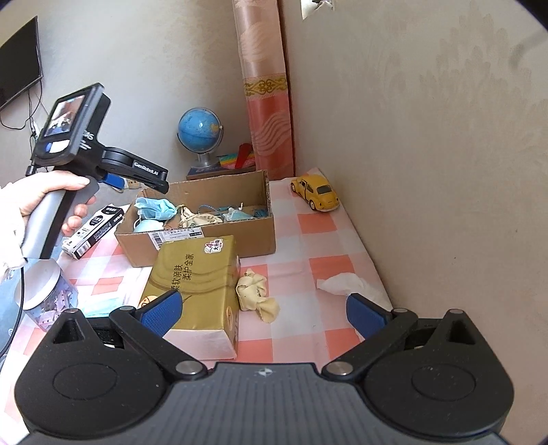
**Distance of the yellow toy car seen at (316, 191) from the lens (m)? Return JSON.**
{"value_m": 0.419}

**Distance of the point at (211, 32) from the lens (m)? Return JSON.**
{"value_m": 0.908}

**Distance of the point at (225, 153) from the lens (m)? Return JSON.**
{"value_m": 1.286}

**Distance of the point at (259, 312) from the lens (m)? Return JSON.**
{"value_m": 0.279}

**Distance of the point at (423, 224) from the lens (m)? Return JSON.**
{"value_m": 0.199}

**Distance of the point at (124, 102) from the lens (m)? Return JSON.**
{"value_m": 1.058}

